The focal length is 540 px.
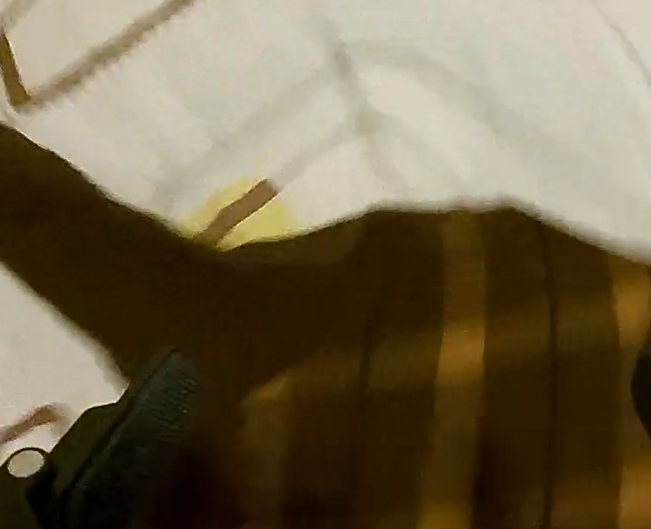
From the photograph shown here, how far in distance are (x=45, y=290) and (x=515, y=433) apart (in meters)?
0.243

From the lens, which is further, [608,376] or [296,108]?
[296,108]

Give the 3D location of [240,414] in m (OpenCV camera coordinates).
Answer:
(-0.035, 0.061, 0.211)

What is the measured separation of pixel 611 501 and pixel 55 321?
0.268 meters

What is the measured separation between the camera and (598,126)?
23.7 cm

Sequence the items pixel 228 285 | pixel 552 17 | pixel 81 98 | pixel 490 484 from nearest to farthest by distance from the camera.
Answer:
pixel 490 484 < pixel 228 285 < pixel 552 17 < pixel 81 98

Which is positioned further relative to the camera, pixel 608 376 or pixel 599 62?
pixel 599 62

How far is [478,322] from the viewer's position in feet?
0.656

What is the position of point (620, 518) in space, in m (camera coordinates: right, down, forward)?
(0.100, 0.096, 0.157)

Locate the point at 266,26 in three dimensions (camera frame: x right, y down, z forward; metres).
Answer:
(-0.043, -0.155, 0.331)

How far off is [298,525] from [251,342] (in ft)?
0.256

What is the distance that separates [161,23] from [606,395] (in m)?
0.376

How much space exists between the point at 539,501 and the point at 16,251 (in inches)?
11.76

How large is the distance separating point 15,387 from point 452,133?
0.875 ft

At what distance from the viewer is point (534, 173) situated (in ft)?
0.770

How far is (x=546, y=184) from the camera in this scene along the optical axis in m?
0.230

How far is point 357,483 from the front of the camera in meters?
0.186

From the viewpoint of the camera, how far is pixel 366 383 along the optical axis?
0.657 feet

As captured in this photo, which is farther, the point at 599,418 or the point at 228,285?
the point at 228,285

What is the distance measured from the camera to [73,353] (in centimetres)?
24.9

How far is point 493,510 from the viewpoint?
6.75 inches

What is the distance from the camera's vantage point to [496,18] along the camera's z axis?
11.32 inches

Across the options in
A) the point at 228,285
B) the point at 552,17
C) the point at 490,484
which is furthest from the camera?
the point at 552,17
